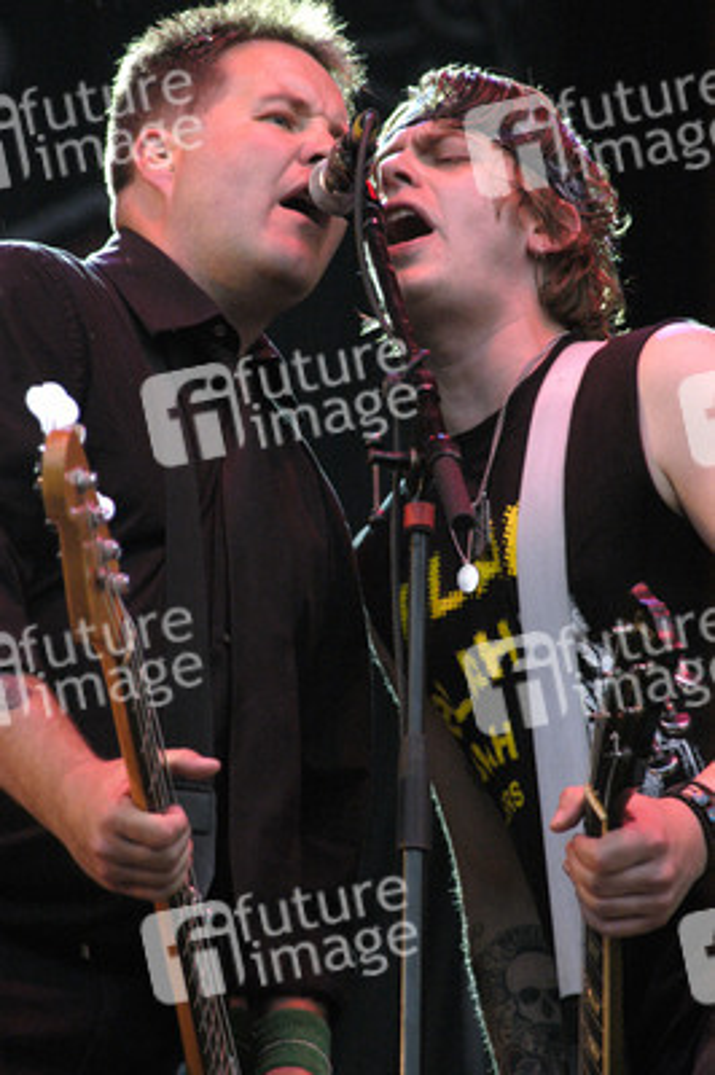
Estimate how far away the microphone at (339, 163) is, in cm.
589.0
